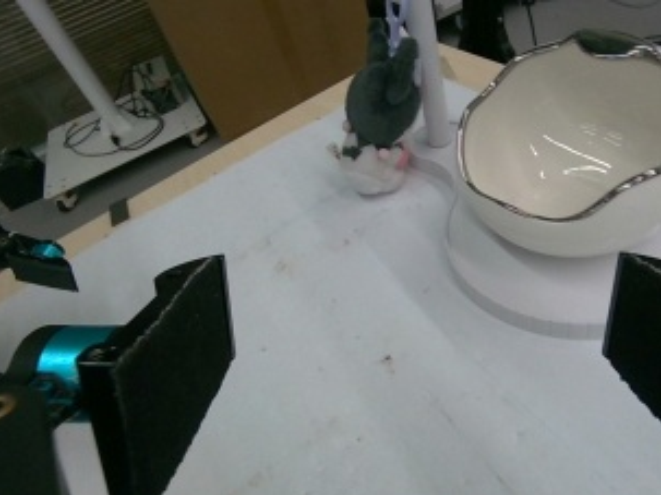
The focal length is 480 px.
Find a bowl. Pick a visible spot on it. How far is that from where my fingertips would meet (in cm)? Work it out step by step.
Where the fingertips would meet: pixel (405, 288), depth ~ 11.2 cm
Bowl: pixel (587, 142), depth ~ 31.8 cm
Ahead = object depth - fingertip depth = 31.8 - 11.2 = 20.6 cm
Right of the fingertips ~ 13.9 cm
Down from the fingertips ~ -8.6 cm
Straight-line distance = sqrt(ahead**2 + right**2 + down**2) = sqrt(20.6**2 + 13.9**2 + (-8.6)**2) = 26.3 cm
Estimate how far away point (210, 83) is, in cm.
172.2
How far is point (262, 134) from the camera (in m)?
0.565
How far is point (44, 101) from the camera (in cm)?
217.0
